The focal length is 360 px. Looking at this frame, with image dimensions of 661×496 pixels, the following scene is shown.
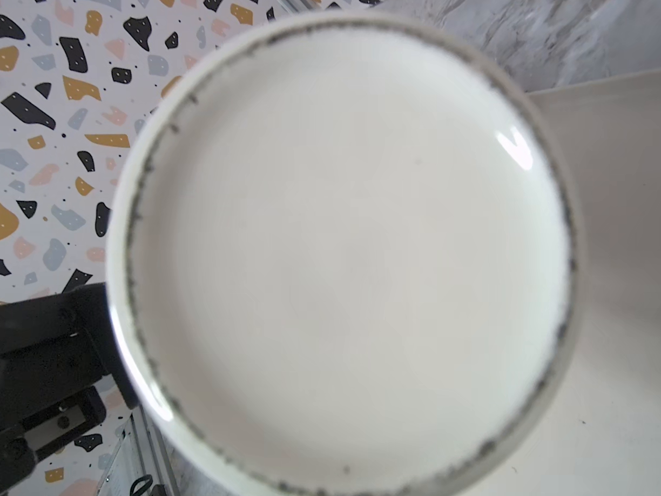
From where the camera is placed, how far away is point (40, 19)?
0.522m

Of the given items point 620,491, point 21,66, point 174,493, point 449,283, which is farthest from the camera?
point 21,66

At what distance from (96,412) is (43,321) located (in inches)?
1.96

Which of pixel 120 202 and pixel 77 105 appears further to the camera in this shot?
pixel 77 105

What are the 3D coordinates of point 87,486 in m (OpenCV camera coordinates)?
(-0.430, 0.394, 0.646)

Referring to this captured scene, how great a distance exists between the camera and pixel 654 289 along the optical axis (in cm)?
19.1

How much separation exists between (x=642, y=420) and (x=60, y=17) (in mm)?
747

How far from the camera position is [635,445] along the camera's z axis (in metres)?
0.173

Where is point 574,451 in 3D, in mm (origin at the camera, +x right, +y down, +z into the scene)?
(133, 103, 190)

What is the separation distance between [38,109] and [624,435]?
0.723 meters

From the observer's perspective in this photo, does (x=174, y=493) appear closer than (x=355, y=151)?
No

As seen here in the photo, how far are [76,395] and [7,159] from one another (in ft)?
1.701

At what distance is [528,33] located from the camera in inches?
12.96

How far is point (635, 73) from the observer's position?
0.238 metres

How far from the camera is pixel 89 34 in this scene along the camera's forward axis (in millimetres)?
550

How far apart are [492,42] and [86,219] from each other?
1.996 ft

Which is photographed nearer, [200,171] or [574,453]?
[200,171]

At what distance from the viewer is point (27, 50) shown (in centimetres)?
52.1

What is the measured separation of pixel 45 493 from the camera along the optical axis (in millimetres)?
616

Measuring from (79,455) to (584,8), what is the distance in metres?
0.894

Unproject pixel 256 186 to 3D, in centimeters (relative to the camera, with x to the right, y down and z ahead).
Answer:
(-1.1, -0.9, 5.6)

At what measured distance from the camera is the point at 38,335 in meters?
0.160

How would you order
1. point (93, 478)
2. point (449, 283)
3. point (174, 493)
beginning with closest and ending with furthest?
point (449, 283) → point (174, 493) → point (93, 478)
